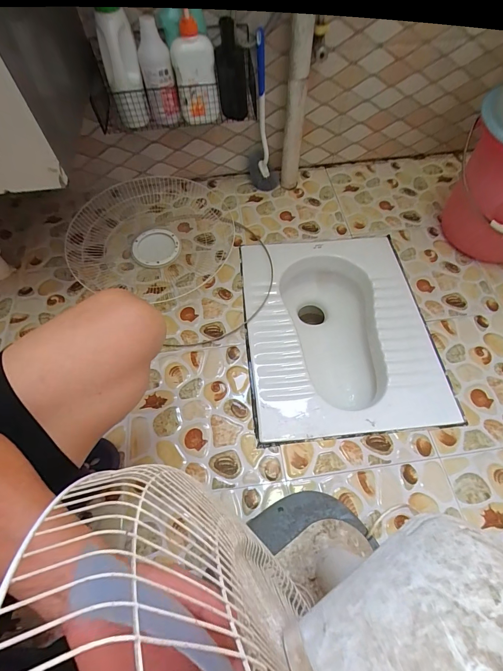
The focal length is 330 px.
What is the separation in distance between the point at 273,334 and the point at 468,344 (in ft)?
1.453

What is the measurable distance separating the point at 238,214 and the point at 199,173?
20.5 centimetres

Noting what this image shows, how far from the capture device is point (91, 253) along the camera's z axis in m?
0.884

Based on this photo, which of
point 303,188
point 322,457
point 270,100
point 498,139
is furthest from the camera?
point 303,188

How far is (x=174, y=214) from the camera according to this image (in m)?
0.959

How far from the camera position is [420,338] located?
76.8 cm

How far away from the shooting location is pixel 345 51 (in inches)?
30.60

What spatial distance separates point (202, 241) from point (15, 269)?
49.3 cm

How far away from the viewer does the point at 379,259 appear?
86.8 centimetres

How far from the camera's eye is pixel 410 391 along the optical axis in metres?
0.702

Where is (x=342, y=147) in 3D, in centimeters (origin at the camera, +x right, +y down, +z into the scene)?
(27.1, -56.1, 99.6)

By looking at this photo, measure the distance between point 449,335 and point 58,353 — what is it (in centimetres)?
78.1

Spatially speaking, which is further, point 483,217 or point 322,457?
point 483,217

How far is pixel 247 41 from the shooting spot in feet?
2.346

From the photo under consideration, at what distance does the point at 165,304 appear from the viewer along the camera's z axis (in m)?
0.820

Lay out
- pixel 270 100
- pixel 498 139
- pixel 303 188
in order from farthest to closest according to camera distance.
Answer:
pixel 303 188 → pixel 270 100 → pixel 498 139

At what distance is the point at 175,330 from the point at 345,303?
0.465m

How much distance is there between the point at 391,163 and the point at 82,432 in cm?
113.6

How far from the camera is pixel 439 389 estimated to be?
27.68 inches

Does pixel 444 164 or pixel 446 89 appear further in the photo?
pixel 444 164

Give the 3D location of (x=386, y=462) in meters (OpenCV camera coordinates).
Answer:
(0.258, 0.241, 0.635)

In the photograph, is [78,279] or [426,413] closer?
[426,413]

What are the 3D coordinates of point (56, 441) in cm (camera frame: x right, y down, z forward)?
(-22.2, 12.1, 38.0)
